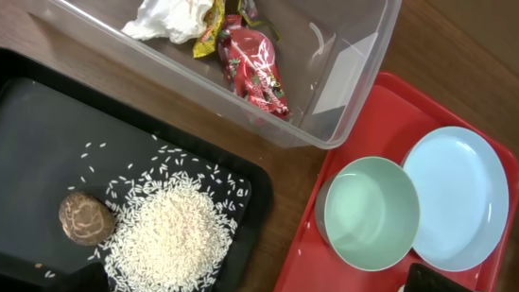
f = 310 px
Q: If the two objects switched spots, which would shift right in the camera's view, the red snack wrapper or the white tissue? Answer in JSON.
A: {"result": "the white tissue"}
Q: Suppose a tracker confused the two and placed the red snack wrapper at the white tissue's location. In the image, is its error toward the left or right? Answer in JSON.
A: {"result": "left"}
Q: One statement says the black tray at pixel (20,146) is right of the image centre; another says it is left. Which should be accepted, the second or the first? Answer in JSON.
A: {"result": "the second"}
